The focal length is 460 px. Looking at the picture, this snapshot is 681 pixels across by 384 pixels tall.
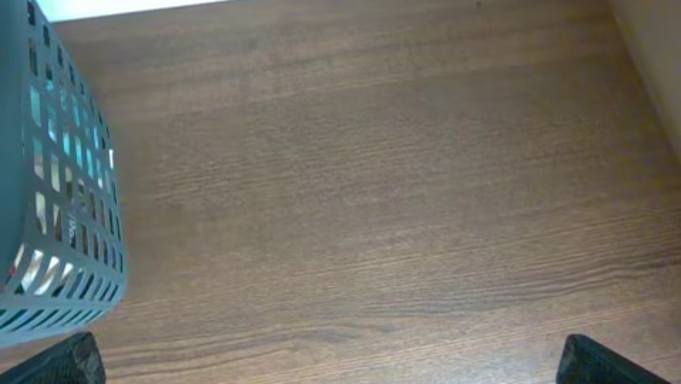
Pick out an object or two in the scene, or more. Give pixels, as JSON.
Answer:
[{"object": "basket", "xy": [37, 147]}]

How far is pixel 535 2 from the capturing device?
60.2 cm

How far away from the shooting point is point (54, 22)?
54.5cm

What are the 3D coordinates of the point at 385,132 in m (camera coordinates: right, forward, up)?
(0.051, 0.526, 0.067)

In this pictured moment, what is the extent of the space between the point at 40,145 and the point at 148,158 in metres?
0.237

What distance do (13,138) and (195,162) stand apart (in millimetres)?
297

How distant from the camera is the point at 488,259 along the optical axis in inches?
19.16

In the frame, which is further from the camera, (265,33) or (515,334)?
(265,33)

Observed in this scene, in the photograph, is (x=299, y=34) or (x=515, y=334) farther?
(x=299, y=34)

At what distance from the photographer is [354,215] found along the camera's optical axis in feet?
1.616

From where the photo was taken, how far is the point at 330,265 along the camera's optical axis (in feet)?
1.553

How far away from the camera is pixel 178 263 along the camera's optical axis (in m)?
0.464

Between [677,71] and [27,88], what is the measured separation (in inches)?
26.23

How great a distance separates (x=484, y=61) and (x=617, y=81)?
0.168 metres

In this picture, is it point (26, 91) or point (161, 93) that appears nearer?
point (26, 91)

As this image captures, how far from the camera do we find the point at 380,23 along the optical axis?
574 millimetres

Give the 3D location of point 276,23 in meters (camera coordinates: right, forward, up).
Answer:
(-0.079, 0.564, 0.208)

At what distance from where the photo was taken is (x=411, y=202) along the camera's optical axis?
1.643 ft
